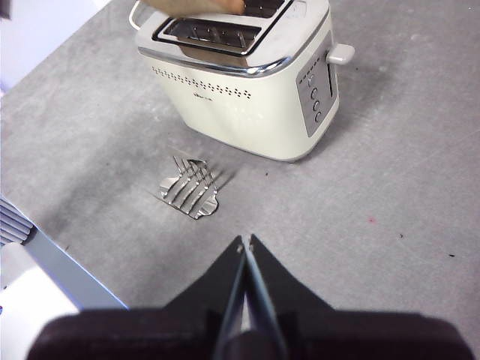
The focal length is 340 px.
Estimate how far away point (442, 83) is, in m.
0.486
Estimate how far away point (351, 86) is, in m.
0.534
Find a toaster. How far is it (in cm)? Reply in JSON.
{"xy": [249, 79], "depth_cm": 35.7}
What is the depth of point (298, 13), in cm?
37.3
